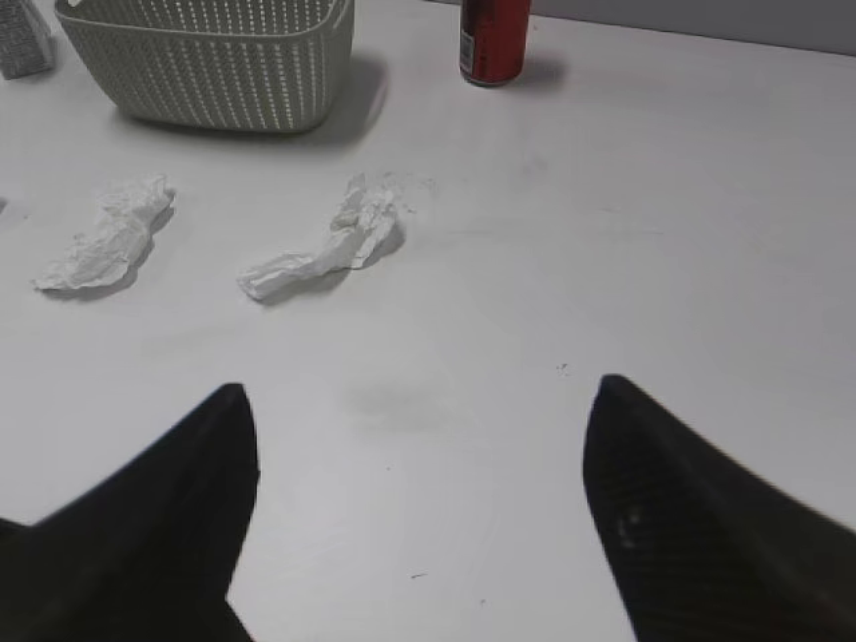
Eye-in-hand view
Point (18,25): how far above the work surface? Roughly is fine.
49 mm
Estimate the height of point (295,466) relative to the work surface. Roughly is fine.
0 mm
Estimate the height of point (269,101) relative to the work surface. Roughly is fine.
39 mm
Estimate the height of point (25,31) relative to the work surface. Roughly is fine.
42 mm
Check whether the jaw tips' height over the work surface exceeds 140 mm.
Yep
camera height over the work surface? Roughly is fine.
324 mm
